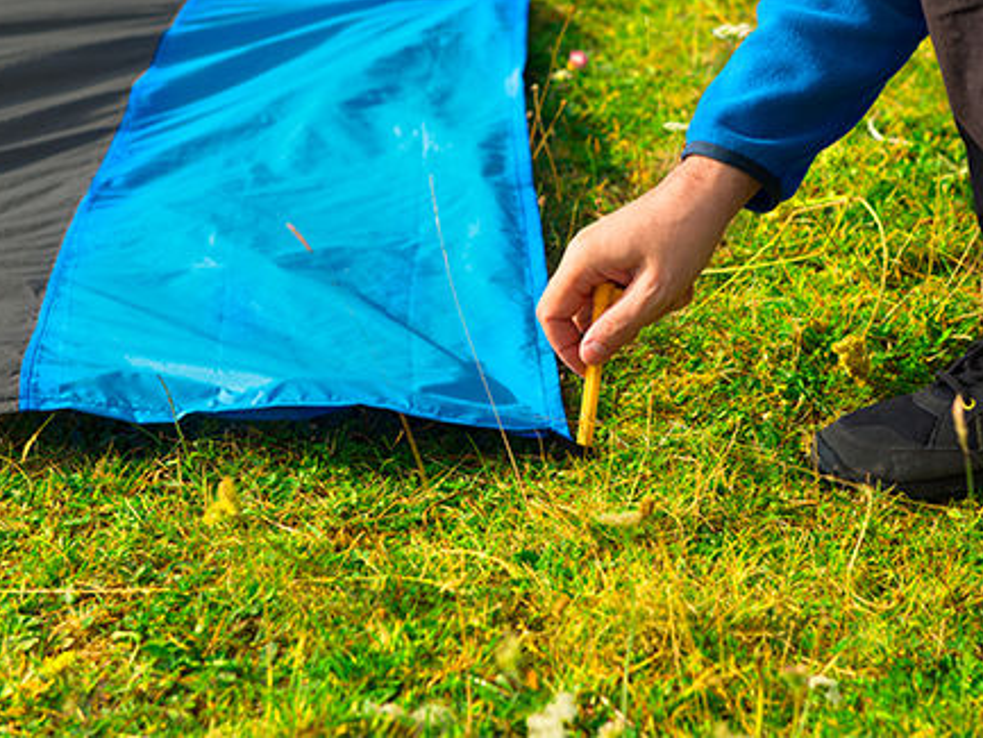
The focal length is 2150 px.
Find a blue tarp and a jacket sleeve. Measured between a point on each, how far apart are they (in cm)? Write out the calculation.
Blue tarp: pixel (312, 216), depth ≈ 159.4 cm
Jacket sleeve: pixel (816, 37), depth ≈ 128.6 cm
Gap in the image plane ≈ 34.8 cm
Depth gap = 159.4 - 128.6 = 30.8 cm
Total distance = √(gap in the image plane² + depth gap²) = √(34.8² + 30.8²) = 46.5 cm
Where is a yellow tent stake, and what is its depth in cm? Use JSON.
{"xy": [593, 371], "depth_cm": 130.2}
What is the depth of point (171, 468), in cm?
139.5
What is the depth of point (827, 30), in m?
1.29
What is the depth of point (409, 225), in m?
1.59
